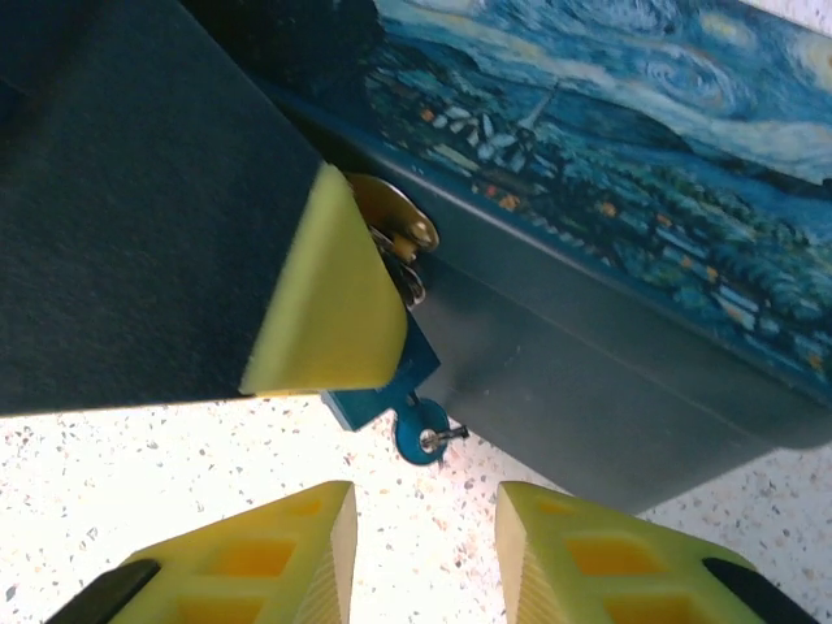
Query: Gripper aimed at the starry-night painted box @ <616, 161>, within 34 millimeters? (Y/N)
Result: N
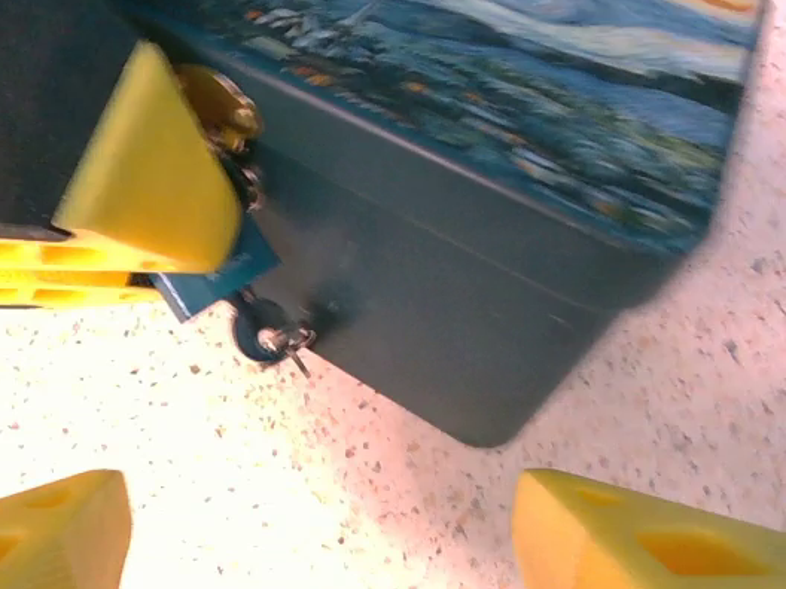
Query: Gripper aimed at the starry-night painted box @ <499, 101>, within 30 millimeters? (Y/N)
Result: N
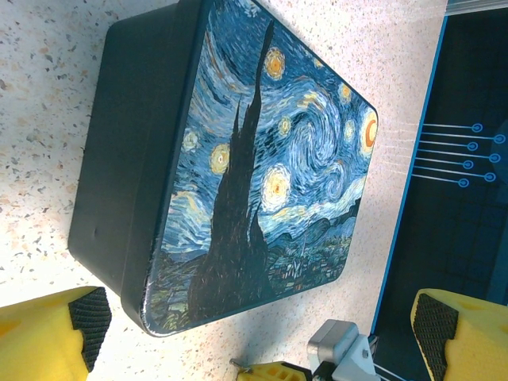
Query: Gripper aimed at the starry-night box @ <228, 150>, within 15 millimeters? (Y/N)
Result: N
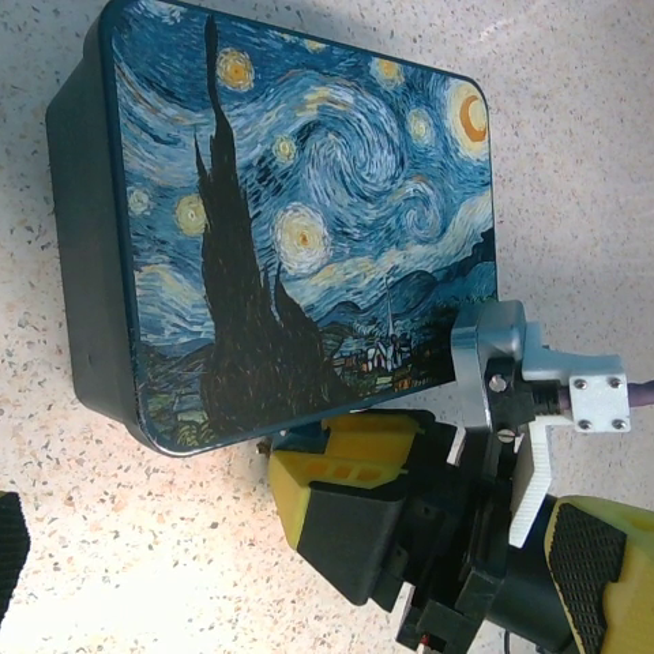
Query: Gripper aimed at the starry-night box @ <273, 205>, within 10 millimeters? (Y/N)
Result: N
